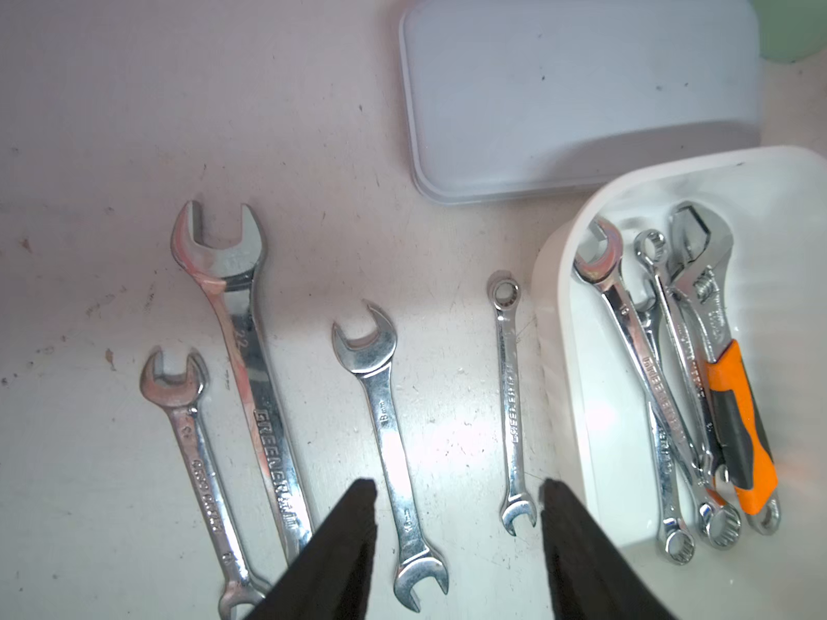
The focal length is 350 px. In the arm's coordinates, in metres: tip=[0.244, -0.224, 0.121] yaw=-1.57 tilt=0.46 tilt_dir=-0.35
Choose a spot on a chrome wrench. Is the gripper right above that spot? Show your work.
Chrome wrench: pixel (720, 524)
Going straight down, the gripper lands at: (424, 389)
Error right in the image ≈ 0.199 m
Error up in the image ≈ -0.093 m
Image right, in the arm's axes = (cos(yaw), sin(yaw)) = (cos(-1.57), sin(-1.57)) = (0.001, -1.000)
Image up, in the arm's axes = (-sin(yaw), cos(yaw)) = (1.000, 0.001)
Move = error right · image right + error up · image up = 0.199 · (0.001, -1.000) + (-0.093) · (1.000, 0.001) = (-0.093, -0.199) m
New position = tip + move = (0.244, -0.224) + (-0.093, -0.199) = (0.151, -0.423) m
Distance to move = √((-0.093)² + (-0.199)²) = 0.220 m
Lined up (within 0.02 m)? 0.220 ≥ 0.02, so no
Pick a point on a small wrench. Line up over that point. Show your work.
Small wrench: pixel (503, 287)
Going straight down, the gripper lands at: (424, 389)
Error right in the image ≈ 0.047 m
Error up in the image ≈ 0.057 m
Image right, in the arm's axes = (cos(yaw), sin(yaw)) = (cos(-1.57), sin(-1.57)) = (0.001, -1.000)
Image up, in the arm's axes = (-sin(yaw), cos(yaw)) = (1.000, 0.001)
Move = error right · image right + error up · image up = 0.047 · (0.001, -1.000) + 0.057 · (1.000, 0.001) = (0.057, -0.047) m
New position = tip + move = (0.244, -0.224) + (0.057, -0.047) = (0.301, -0.271) m
Distance to move = √(0.057² + (-0.047)²) = 0.074 m
Lined up before moving (within 0.02 m)? 0.074 ≥ 0.02, so no
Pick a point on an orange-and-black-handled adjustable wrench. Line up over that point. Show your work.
Orange-and-black-handled adjustable wrench: pixel (699, 231)
Going straight down, the gripper lands at: (424, 389)
Error right in the image ≈ 0.172 m
Error up in the image ≈ 0.090 m
Image right, in the arm's axes = (cos(yaw), sin(yaw)) = (cos(-1.57), sin(-1.57)) = (0.001, -1.000)
Image up, in the arm's axes = (-sin(yaw), cos(yaw)) = (1.000, 0.001)
Move = error right · image right + error up · image up = 0.172 · (0.001, -1.000) + 0.090 · (1.000, 0.001) = (0.090, -0.172) m
New position = tip + move = (0.244, -0.224) + (0.090, -0.172) = (0.334, -0.396) m
Distance to move = √(0.090² + (-0.172)²) = 0.194 m
Lined up before moving (within 0.02 m)? 0.194 ≥ 0.02, so no
